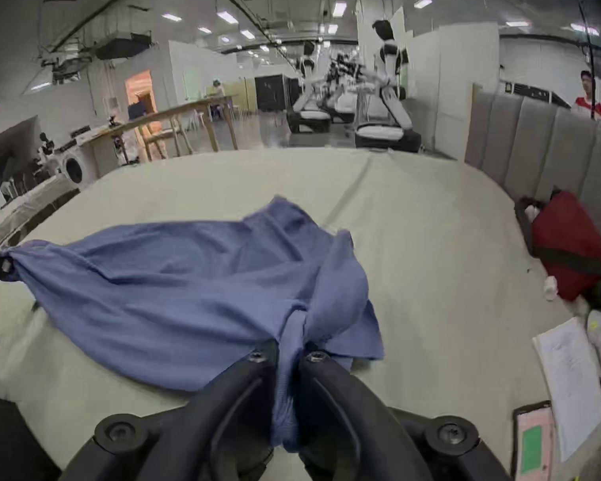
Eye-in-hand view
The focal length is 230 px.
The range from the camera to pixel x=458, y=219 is 434 millimeters.
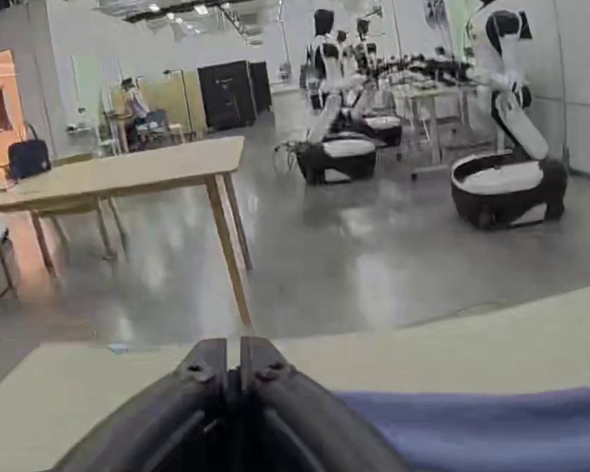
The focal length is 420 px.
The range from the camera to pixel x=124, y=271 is 2555 millimeters.
